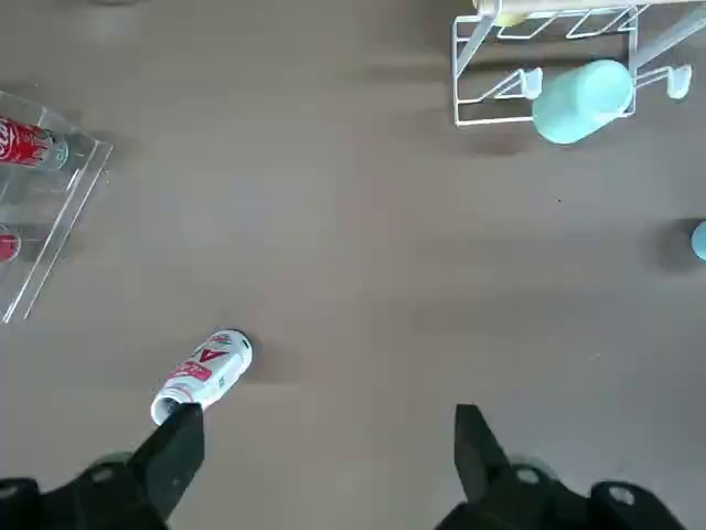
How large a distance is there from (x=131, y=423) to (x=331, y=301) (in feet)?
1.160

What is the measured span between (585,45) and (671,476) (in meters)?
0.613

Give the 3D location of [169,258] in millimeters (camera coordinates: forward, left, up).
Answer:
(600, 261, 17)

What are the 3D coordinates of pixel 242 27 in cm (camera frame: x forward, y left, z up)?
(55.9, 14.8, 32.1)

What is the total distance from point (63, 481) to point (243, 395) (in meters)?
0.318

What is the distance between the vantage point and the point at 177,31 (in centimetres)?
56.2

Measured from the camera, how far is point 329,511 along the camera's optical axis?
63.9 cm

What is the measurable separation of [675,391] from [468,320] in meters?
0.313

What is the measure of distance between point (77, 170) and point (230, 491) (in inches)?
20.21

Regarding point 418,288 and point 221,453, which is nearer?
point 418,288

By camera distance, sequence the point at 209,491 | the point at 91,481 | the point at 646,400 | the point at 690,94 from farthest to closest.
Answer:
the point at 209,491
the point at 646,400
the point at 690,94
the point at 91,481

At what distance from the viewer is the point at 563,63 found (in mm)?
550

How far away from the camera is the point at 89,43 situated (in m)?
0.567

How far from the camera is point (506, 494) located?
9.4 cm

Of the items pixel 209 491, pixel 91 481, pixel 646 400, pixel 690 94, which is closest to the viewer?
pixel 91 481

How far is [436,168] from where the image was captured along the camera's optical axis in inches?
22.54

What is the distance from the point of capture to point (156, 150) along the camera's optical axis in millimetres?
582

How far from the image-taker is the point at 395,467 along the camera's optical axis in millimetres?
626

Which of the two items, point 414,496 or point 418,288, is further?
point 414,496

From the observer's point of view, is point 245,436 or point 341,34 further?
point 245,436

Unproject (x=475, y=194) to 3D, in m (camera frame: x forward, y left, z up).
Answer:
(0.575, -0.163, 0.102)

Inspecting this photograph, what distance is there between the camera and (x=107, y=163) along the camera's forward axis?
58.6 cm

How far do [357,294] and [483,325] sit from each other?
0.592 feet
